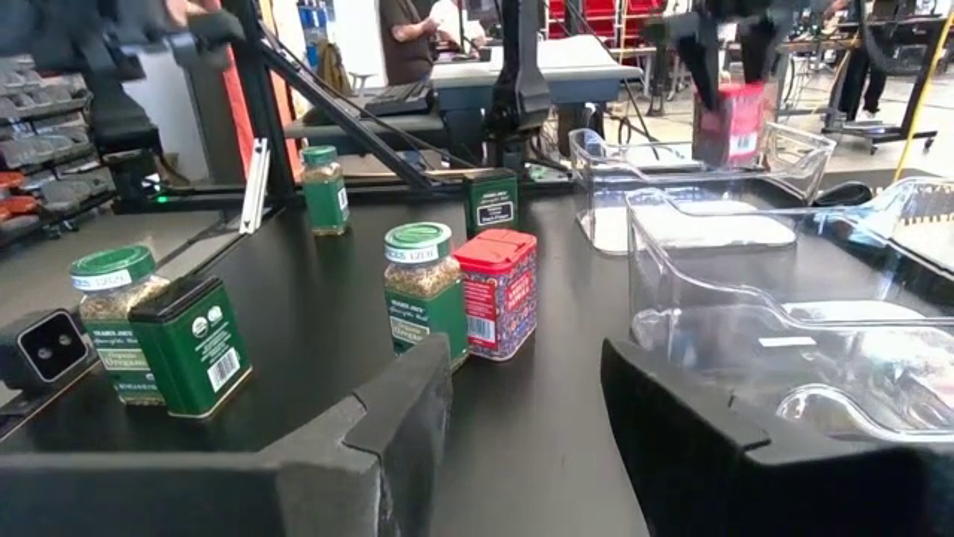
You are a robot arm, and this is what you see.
<question>If the gripper's shell got scuffed by the green lid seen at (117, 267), which side, right or left in the camera's view, would the scuff most likely be on? Format: JSON</question>
<answer>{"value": "left"}</answer>
<question>Shifting the gripper to the camera's right: is that moving closer to the green lid? Format: JSON</question>
<answer>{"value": "no"}</answer>
